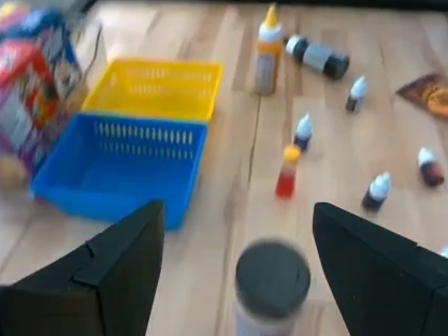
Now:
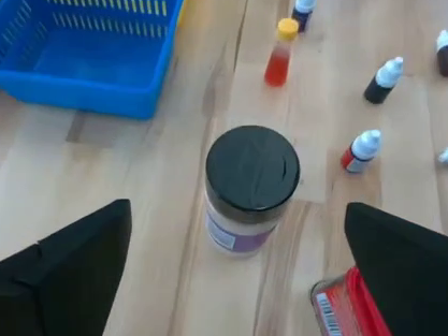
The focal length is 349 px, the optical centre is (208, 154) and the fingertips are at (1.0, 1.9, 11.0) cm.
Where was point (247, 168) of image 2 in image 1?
[269, 273]
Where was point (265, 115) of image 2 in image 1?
[279, 224]
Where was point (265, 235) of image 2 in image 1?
out of view
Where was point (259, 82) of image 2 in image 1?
[271, 195]
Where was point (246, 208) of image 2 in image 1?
[270, 306]
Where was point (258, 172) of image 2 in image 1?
[277, 278]
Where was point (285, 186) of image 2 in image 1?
[299, 287]
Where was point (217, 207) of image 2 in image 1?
[244, 307]
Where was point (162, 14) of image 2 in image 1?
[189, 142]
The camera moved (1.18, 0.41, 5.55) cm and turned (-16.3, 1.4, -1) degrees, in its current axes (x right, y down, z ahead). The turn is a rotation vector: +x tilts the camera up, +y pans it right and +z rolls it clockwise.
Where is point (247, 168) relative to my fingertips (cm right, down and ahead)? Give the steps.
Same point in image 1: (269, 273)
Lens distortion: small
Corrected for the turn = (269, 273) rotated by (16.3, -1.4, 1) degrees = (256, 170)
Shift in x = 256 - 247 = 9 px, too small to triangulate
Depth ~ 16.2 cm
Right of the camera = (x - centre x) * depth / focal length = (247 - 208) * 16.2 / 349 = 1.8 cm
Down from the camera = (y - centre y) * depth / focal length = (168 - 154) * 16.2 / 349 = 0.6 cm
Offset = (right, down, depth) - fingertips = (1.8, 0.6, 16.2) - (1.0, 1.9, 11.0) = (0.8, -1.3, 5.2) cm
Is that point where the fingertips would close? no
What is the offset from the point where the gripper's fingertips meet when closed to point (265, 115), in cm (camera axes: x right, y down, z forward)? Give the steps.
Same point in image 1: (279, 224)
Lens distortion: small
Corrected for the turn = (279, 224) rotated by (16.3, -1.4, 1) degrees = (269, 125)
Shift in y = 125 - 115 = 10 px
Pixels from centre = 125 - 154 = -29 px
Depth = (focal length * move down - pixels from centre * move ahead) / shift = (349 * 0.41 - (-29) * 5.55) / 10 = (143.09 - (-160.95)) / 10 = 304.04 / 10 = 30.4 cm
Right of the camera = (x - centre x) * depth / focal length = (265 - 208) * 30.4 / 349 = 5.0 cm
Down from the camera = (y - centre y) * depth / focal length = (115 - 154) * 30.4 / 349 = -3.4 cm
Offset = (right, down, depth) - fingertips = (5.0, -3.4, 30.4) - (1.0, 1.9, 11.0) = (4.0, -5.3, 19.4) cm
Is that point where the fingertips would close? no
